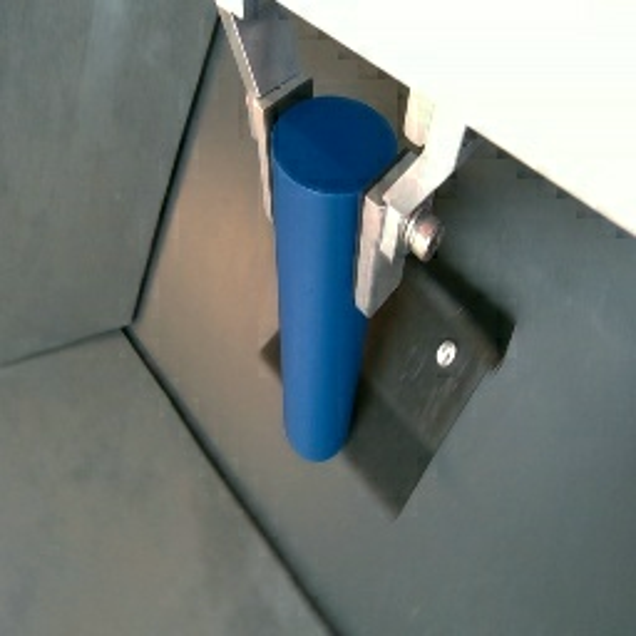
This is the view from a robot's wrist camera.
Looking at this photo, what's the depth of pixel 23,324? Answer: about 381 mm
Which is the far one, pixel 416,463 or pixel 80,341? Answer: pixel 80,341
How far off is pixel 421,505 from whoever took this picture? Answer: about 260 mm
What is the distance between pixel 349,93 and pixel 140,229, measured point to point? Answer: about 214 mm
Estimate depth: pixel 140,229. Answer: about 355 mm
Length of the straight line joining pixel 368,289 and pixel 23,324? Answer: about 393 mm
